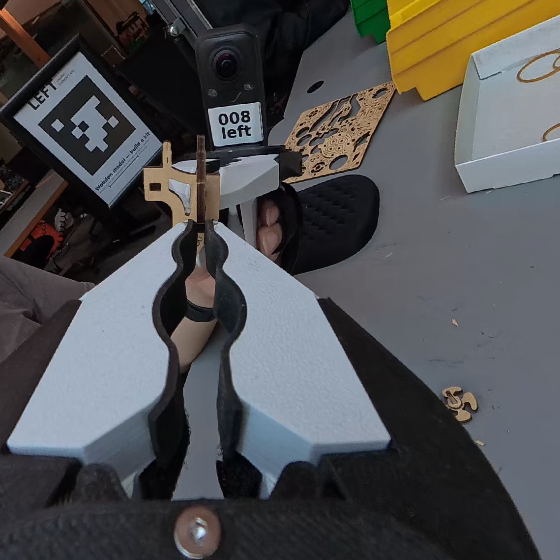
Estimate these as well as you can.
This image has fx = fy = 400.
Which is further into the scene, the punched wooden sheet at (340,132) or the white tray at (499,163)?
The punched wooden sheet, by depth.

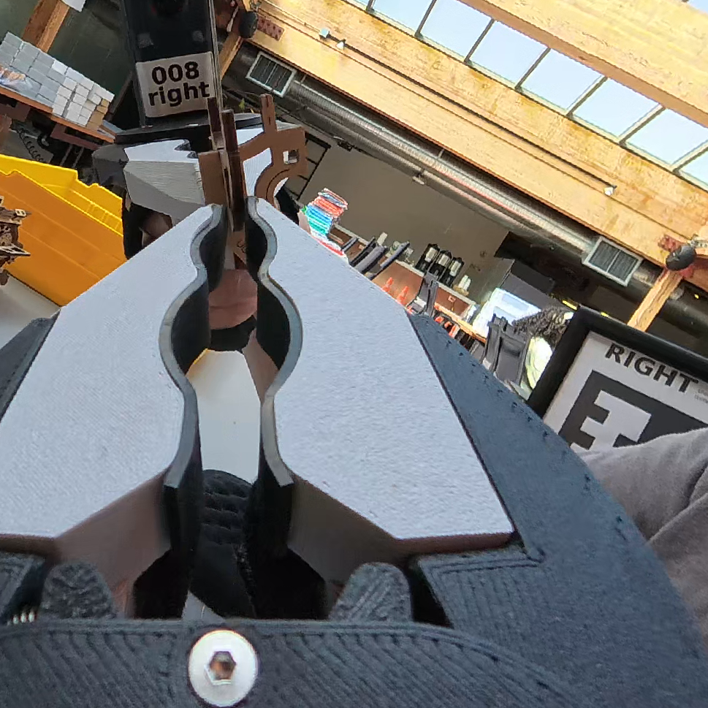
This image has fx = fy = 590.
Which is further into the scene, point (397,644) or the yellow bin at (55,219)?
The yellow bin at (55,219), by depth.

